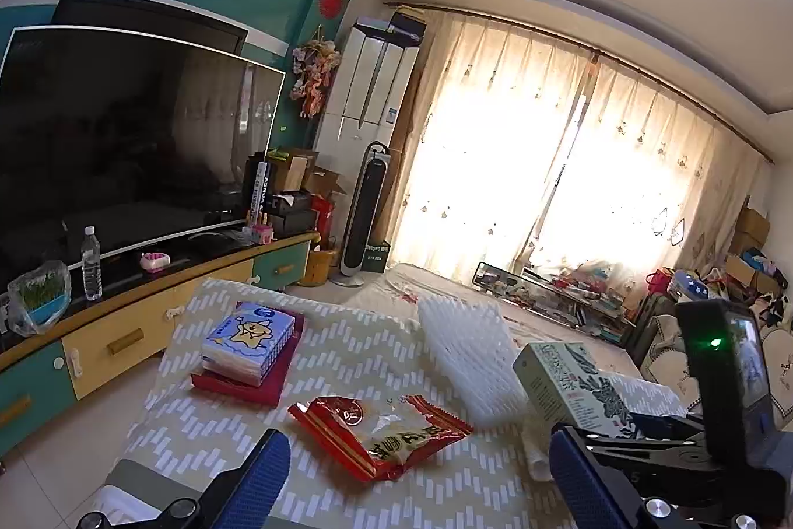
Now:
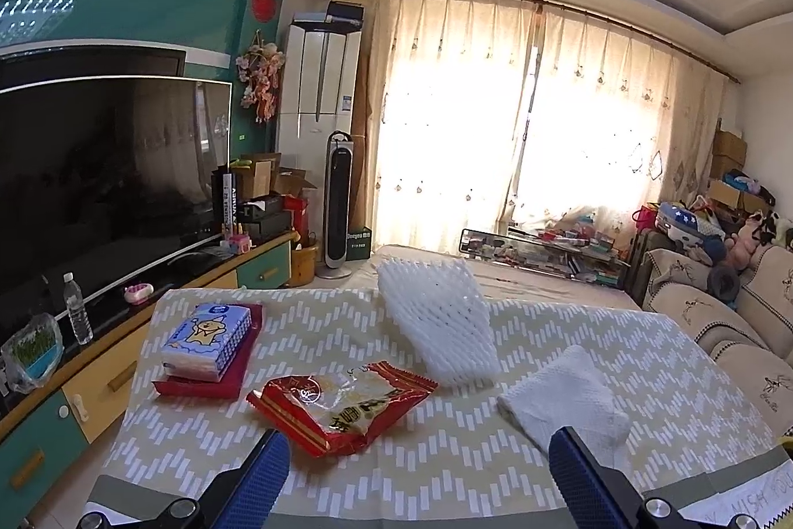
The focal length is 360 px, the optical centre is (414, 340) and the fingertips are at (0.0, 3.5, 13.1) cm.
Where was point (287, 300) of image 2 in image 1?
[331, 316]
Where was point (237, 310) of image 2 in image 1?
[282, 317]
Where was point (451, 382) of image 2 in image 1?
[477, 424]
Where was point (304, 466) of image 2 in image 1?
[342, 485]
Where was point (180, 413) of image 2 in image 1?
[216, 411]
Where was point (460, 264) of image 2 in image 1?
[493, 307]
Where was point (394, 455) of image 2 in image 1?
[424, 486]
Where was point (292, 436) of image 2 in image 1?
[334, 455]
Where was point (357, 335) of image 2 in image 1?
[395, 364]
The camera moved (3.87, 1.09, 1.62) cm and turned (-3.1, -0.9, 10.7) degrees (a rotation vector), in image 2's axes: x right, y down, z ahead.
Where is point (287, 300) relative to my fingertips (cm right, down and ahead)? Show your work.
In image 1: (331, 316)
Lens distortion: too large to triangulate
Depth by eye ≈ 31.7 cm
Right of the camera ≈ -11.8 cm
Down from the camera ≈ -3.7 cm
From the fingertips = (right, down, depth) − fingertips = (-11.8, -3.7, 31.7) − (0.0, 3.5, 13.1) = (-11.8, -7.2, 18.6) cm
Between the fingers? no
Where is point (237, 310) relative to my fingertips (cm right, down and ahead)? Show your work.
In image 1: (282, 317)
Lens distortion: too large to triangulate
Depth by eye ≈ 27.4 cm
Right of the camera ≈ -14.9 cm
Down from the camera ≈ -2.5 cm
From the fingertips = (right, down, depth) − fingertips = (-14.9, -2.5, 27.4) − (0.0, 3.5, 13.1) = (-14.9, -6.0, 14.3) cm
Between the fingers? no
